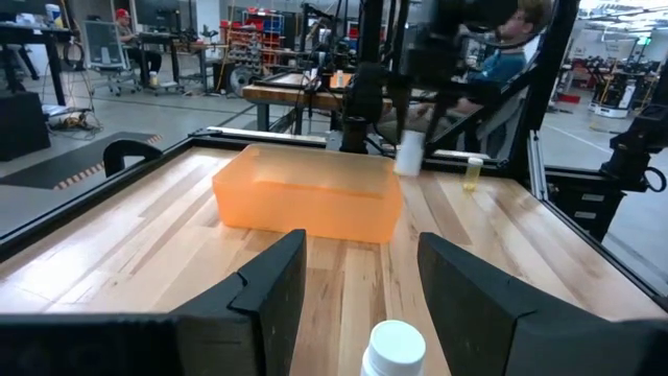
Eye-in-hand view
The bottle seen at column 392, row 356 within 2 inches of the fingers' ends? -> no
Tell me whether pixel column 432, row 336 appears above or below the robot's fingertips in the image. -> below
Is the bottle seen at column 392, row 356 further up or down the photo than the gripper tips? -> down
